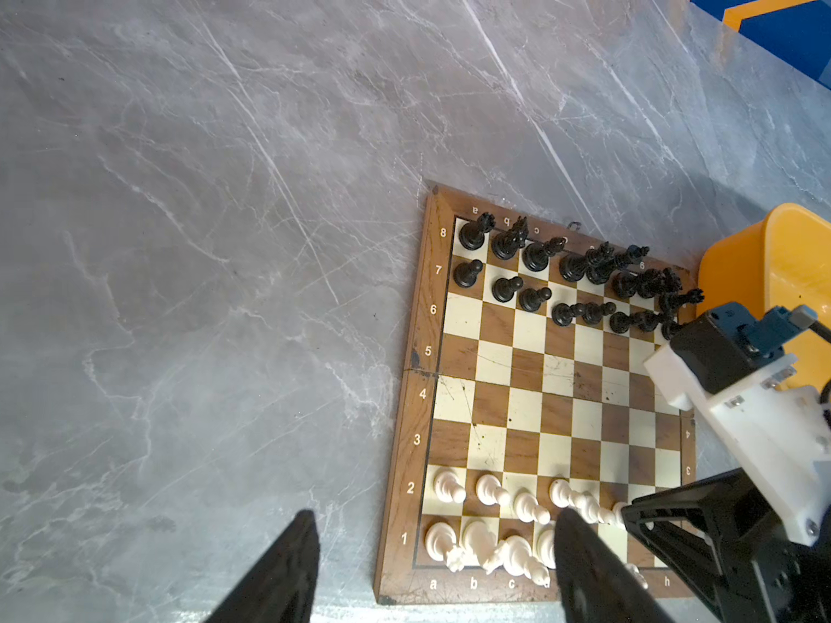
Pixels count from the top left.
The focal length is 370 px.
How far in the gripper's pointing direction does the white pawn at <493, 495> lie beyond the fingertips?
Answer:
9 cm
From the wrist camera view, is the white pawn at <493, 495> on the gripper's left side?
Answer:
Nope
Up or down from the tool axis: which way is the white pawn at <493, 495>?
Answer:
Down
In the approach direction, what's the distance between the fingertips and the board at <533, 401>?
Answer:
14 cm
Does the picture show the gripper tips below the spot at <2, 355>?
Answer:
Yep
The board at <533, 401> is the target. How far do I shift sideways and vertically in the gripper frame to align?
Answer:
Right: 7 cm, then down: 7 cm
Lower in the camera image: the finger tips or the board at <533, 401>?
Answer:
The finger tips
